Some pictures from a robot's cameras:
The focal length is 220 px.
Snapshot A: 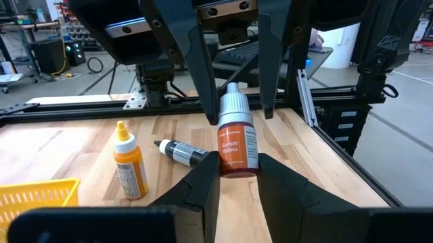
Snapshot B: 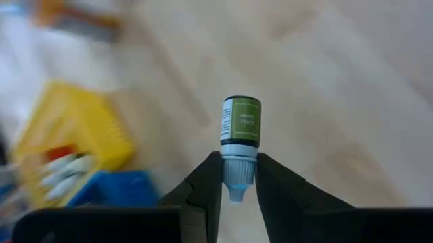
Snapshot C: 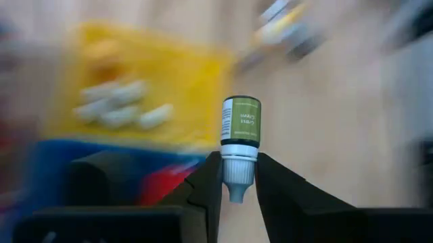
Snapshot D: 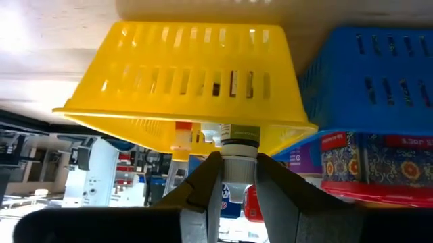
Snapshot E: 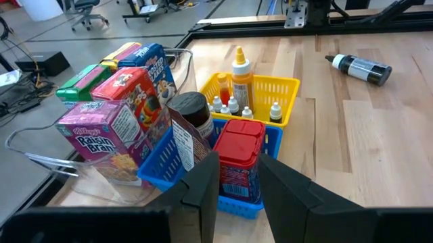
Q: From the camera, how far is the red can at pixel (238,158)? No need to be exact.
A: ~0.22 m
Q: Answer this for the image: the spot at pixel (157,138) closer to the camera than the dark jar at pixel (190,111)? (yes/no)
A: no
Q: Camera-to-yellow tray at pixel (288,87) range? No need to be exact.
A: ~0.35 m
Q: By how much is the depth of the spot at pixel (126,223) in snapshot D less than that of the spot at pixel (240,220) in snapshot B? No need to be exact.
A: 0.17 m
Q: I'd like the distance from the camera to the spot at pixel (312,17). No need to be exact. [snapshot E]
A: ~0.56 m
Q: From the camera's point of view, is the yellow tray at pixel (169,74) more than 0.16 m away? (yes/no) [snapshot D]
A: no
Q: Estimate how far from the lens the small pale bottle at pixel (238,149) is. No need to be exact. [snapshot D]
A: ~0.10 m
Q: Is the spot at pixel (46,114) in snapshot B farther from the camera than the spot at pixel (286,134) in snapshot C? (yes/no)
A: no
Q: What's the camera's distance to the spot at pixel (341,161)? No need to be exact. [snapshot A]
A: ~0.39 m
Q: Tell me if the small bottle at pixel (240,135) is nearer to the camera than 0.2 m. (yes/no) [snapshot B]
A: yes
